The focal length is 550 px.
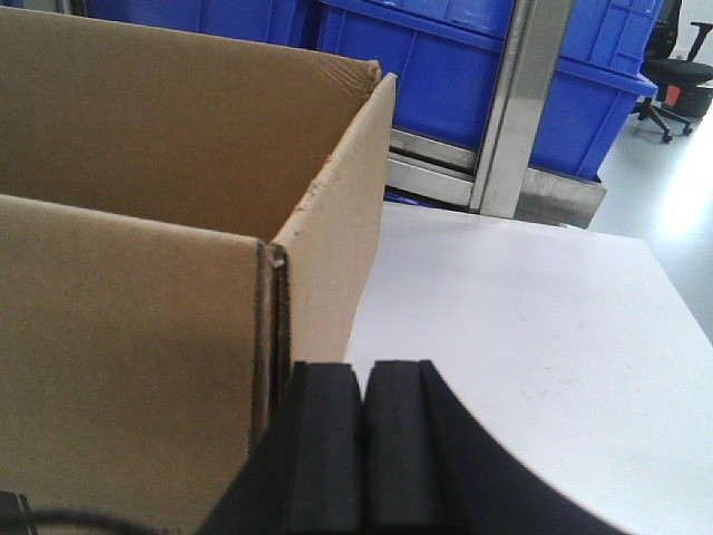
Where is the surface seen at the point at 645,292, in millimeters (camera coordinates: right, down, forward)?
(349, 52, 651)

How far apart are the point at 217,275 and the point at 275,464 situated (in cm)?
6.9

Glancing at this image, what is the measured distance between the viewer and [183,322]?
146 millimetres

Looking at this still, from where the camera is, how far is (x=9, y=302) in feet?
0.501

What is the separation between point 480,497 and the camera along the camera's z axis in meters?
0.066

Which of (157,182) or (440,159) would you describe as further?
(440,159)

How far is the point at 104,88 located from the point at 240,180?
11.9cm

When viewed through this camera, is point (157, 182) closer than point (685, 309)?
Yes

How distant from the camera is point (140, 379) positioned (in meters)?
0.158

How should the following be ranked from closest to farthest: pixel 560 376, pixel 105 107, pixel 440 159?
pixel 105 107, pixel 560 376, pixel 440 159

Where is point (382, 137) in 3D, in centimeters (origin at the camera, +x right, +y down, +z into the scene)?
(1.7, -6.6, 32.0)

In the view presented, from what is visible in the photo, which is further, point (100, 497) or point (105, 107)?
point (105, 107)

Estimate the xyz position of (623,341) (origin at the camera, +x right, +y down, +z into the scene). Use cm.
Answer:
(28.0, 9.6, 56.5)

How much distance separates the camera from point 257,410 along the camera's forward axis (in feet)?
0.502

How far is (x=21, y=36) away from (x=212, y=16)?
16.03 inches

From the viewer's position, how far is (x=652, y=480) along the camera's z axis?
1.379 feet

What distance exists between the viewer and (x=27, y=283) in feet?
0.491

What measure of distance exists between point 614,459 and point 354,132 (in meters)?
0.364

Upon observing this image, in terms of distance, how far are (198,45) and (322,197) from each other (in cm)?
26.8

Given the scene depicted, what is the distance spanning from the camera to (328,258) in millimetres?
199

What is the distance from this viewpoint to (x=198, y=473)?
0.171m

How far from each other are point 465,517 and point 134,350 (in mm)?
118

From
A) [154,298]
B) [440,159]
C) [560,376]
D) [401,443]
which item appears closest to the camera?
[401,443]
